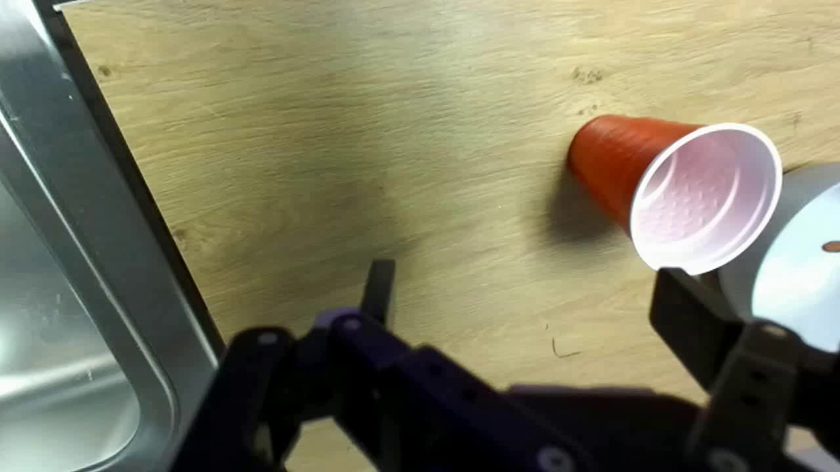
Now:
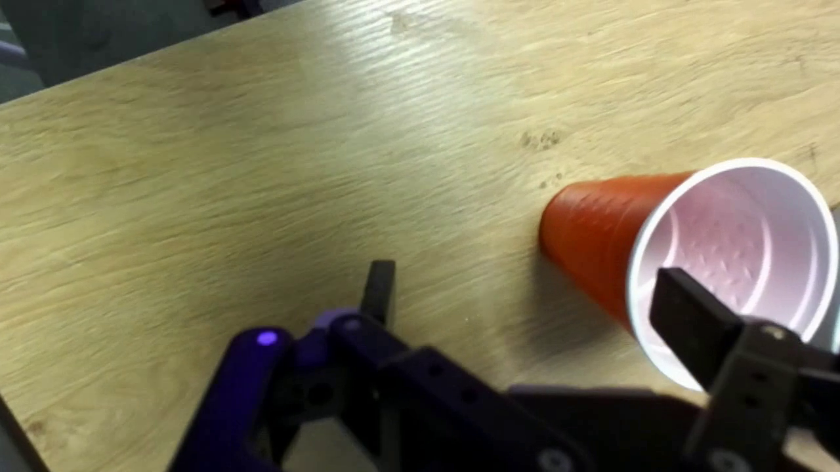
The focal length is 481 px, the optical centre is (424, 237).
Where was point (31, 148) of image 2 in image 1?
[198, 19]
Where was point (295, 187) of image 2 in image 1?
[392, 84]
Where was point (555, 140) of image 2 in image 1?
[598, 77]
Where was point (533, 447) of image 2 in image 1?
on the gripper
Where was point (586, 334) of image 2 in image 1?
[585, 233]
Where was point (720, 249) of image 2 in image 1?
[702, 183]
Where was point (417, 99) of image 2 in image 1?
[499, 25]
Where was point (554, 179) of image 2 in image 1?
[590, 109]
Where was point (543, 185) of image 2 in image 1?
[581, 112]
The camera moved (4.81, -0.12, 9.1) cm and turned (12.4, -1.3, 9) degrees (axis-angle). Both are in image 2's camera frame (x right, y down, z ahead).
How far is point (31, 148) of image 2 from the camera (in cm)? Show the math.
In image 1: (198, 19)
Lens distortion: small
With the camera's turn undone = (198, 19) rotated by (-12.4, 1.3, -9) degrees = (203, 170)
Shift in x = 203 − 31 = 172 px
Pixels from centre = 203 − 424 = -221 px
Depth = (focal length × move right − pixels from centre × move ahead) / shift = (481 × 4.81 − (-221) × 9.1) / 172 = (2313.61 − (-2011.1)) / 172 = 4324.71 / 172 = 25.1 cm
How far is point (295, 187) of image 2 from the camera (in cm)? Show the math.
In image 1: (392, 84)
Lens distortion: small
With the camera's turn undone = (392, 84) rotated by (-12.4, 1.3, -9) degrees = (390, 198)
Shift in x = 390 − 295 = 95 px
Pixels from centre = 390 − 424 = -34 px
Depth = (focal length × move right − pixels from centre × move ahead) / shift = (481 × 4.81 − (-34) × 9.1) / 95 = (2313.61 − (-309.4)) / 95 = 2623.01 / 95 = 27.6 cm
